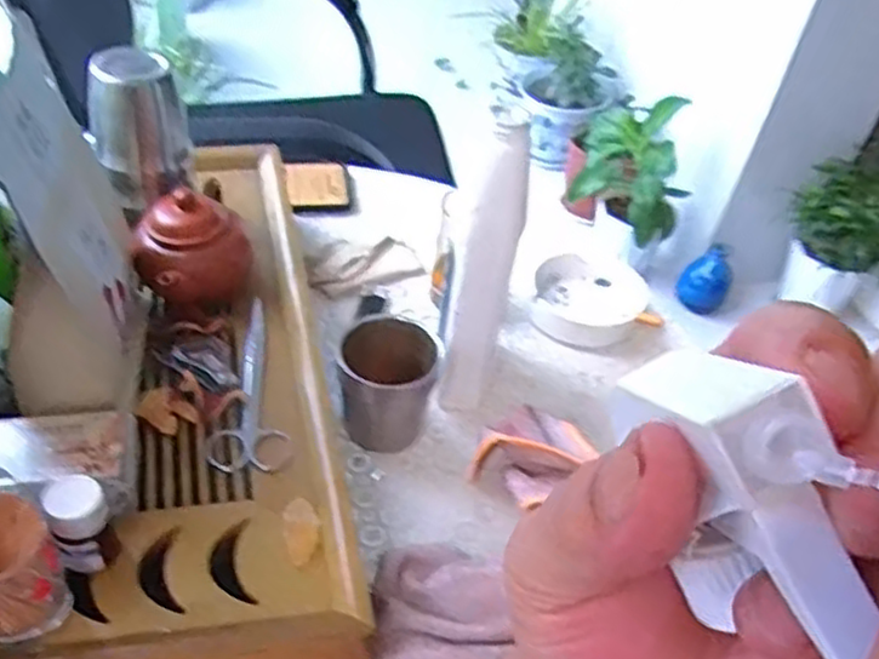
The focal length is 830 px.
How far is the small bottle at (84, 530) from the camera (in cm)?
42.2
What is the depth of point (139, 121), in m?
0.546
